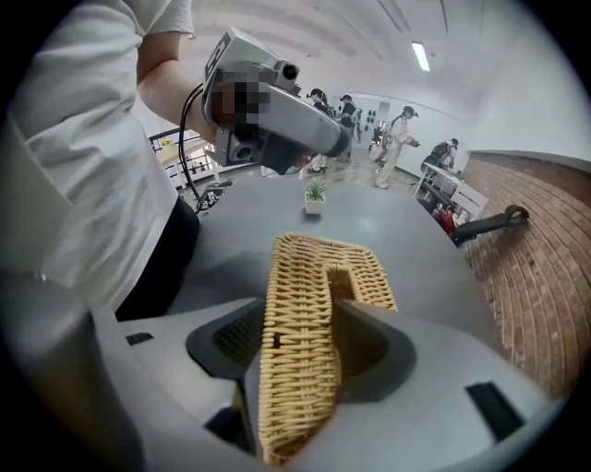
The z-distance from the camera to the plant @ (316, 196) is 35.7 centimeters.
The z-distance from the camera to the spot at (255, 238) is 30.2 centimeters.
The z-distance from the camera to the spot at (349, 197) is 46.3 centimeters.
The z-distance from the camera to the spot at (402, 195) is 52.8 centimeters.
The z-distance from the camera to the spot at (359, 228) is 34.9 centimeters.
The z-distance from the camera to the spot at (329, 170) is 286.7 centimeters.
